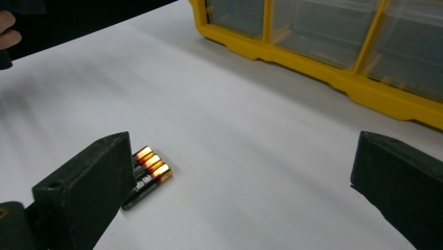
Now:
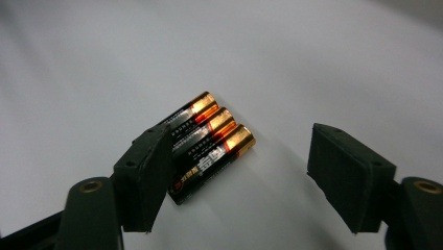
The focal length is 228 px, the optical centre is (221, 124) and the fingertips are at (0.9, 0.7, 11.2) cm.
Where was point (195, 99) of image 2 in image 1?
[139, 150]
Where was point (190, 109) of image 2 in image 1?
[136, 156]
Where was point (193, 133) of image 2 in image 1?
[136, 168]
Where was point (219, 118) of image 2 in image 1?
[152, 159]
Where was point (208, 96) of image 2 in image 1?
[147, 148]
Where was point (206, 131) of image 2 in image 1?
[144, 167]
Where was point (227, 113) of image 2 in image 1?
[157, 156]
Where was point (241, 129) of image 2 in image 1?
[164, 165]
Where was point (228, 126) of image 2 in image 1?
[157, 164]
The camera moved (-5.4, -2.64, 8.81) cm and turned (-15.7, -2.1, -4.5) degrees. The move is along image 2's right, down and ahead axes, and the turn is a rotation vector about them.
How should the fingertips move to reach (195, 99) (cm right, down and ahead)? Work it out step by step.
In image 1: (139, 150)
Lens distortion: small
Without the rotation = (139, 150) rotated by (15.7, 2.1, 4.5) degrees = (148, 81)
Parallax in x = 148 - 195 = -47 px
Pixels from centre = 148 - 221 = -73 px
Depth = (focal length * move right - pixels from centre * move ahead) / parallax = (228 * (-5.4) - (-73) * 8.81) / (-47) = (-1231.2 - (-643.13)) / (-47) = -588.07 / (-47) = 12.5 cm
Right of the camera = (x - centre x) * depth / focal length = (195 - 221) * 12.5 / 228 = -1.4 cm
Down from the camera = (y - centre y) * depth / focal length = (99 - 124) * 12.5 / 228 = -1.4 cm
From the fingertips = (right, down, depth) - fingertips = (-1.4, -1.4, 12.5) - (0.9, 0.7, 11.2) = (-2.3, -2.1, 1.3) cm
Would the fingertips close on that exact spot? no
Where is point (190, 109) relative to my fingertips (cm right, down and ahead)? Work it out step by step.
In image 1: (136, 156)
Lens distortion: small
Without the rotation = (136, 156) rotated by (15.7, 2.1, 4.5) degrees = (145, 87)
Parallax in x = 145 - 190 = -45 px
Pixels from centre = 145 - 221 = -76 px
Depth = (focal length * move right - pixels from centre * move ahead) / parallax = (228 * (-5.4) - (-76) * 8.81) / (-45) = (-1231.2 - (-669.56)) / (-45) = -561.64 / (-45) = 12.5 cm
Right of the camera = (x - centre x) * depth / focal length = (190 - 221) * 12.5 / 228 = -1.7 cm
Down from the camera = (y - centre y) * depth / focal length = (109 - 124) * 12.5 / 228 = -0.8 cm
From the fingertips = (right, down, depth) - fingertips = (-1.7, -0.8, 12.5) - (0.9, 0.7, 11.2) = (-2.6, -1.5, 1.3) cm
Would the fingertips close on that exact spot? no
